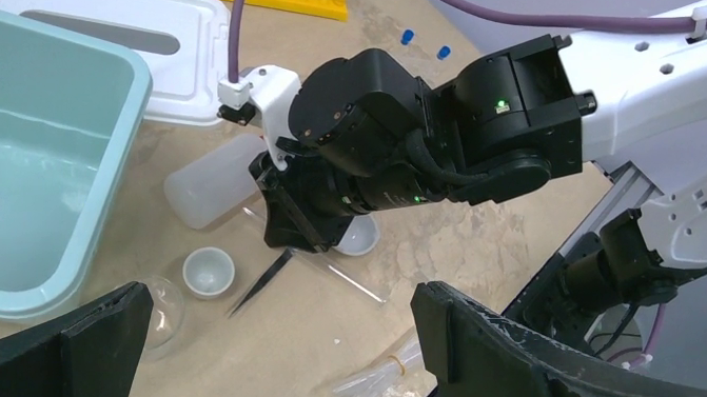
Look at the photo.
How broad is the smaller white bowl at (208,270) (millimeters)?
About 43 millimeters.
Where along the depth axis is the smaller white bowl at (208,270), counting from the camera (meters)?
0.408 meters from the camera.
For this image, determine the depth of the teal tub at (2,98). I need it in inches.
15.3 inches.
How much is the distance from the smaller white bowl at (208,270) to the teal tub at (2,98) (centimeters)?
roughly 23.1 centimeters
